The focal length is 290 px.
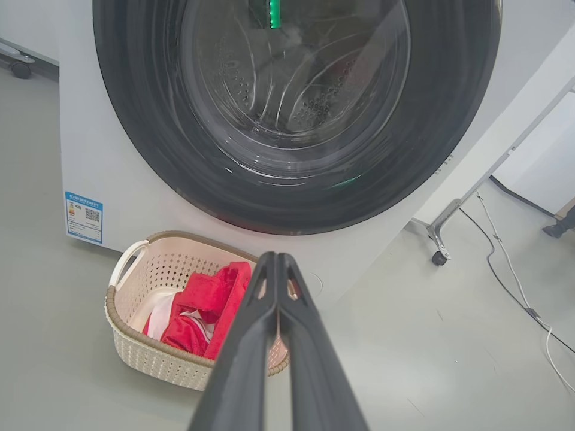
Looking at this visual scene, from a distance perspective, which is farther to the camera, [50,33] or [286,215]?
[50,33]

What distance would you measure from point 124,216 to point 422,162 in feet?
1.538

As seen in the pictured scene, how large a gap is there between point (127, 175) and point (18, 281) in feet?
0.792

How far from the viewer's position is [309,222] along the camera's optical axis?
439mm

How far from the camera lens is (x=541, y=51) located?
0.360m

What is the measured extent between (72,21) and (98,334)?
424 millimetres

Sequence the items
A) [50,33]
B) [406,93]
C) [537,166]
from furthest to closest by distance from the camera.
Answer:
1. [537,166]
2. [50,33]
3. [406,93]

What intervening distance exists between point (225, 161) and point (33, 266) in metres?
0.372

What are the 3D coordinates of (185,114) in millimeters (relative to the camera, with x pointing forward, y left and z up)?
(383, 133, 133)

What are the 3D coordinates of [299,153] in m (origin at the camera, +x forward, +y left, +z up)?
(0.446, -0.019, 0.092)

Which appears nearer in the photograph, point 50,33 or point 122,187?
point 122,187

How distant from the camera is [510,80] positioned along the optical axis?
377mm

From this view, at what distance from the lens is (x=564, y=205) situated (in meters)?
2.619

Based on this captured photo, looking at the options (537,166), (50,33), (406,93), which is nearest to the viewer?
(406,93)

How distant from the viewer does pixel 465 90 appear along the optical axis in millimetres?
346

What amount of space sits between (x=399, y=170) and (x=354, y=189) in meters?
0.063

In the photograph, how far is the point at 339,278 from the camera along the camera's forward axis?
0.576 meters

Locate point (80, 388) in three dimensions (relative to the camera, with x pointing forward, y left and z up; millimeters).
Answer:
(361, 278, -233)

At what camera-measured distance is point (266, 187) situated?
419 mm

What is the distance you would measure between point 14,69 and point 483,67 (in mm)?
1137

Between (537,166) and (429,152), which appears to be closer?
(429,152)

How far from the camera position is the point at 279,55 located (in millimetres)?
398

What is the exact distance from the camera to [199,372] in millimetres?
353
